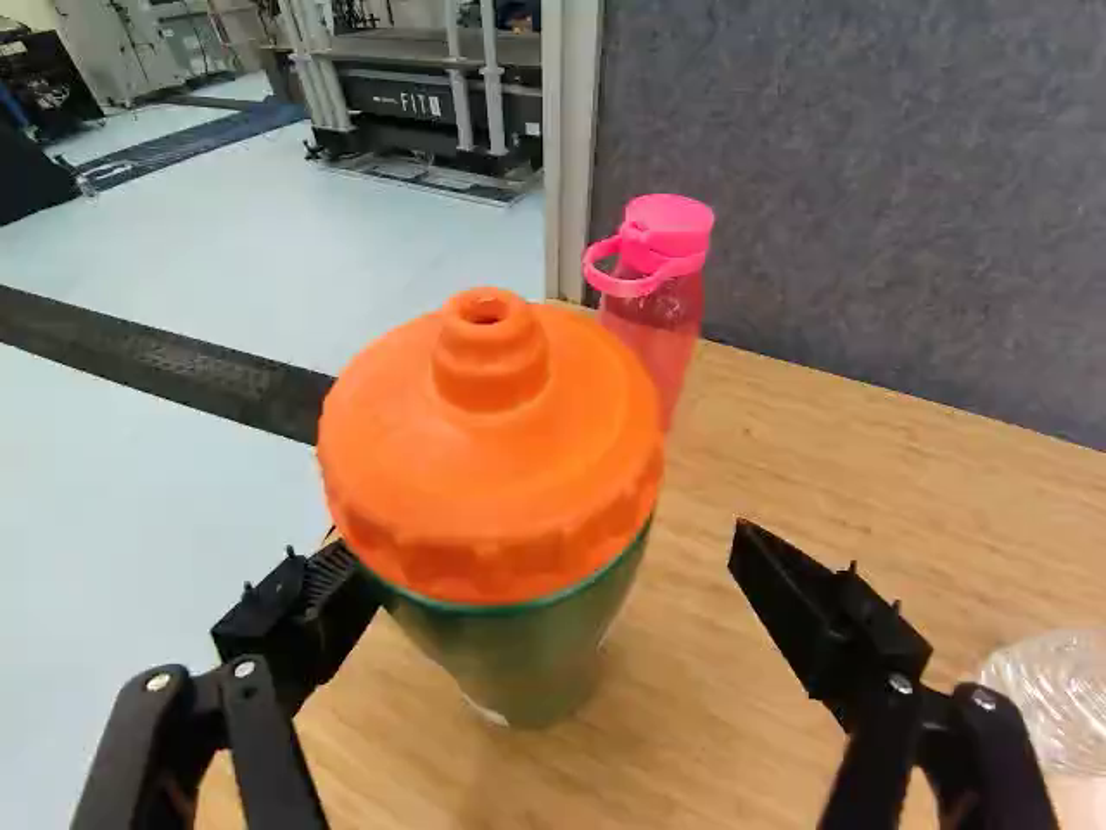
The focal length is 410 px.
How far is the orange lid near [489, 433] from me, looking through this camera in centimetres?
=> Depth: 12.4 cm.
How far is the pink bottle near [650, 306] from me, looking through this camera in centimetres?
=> Depth: 23.1 cm.
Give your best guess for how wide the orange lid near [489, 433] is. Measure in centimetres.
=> I'd say 10.5 cm.
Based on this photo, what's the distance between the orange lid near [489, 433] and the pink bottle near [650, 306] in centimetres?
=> It comes to 14.6 cm.
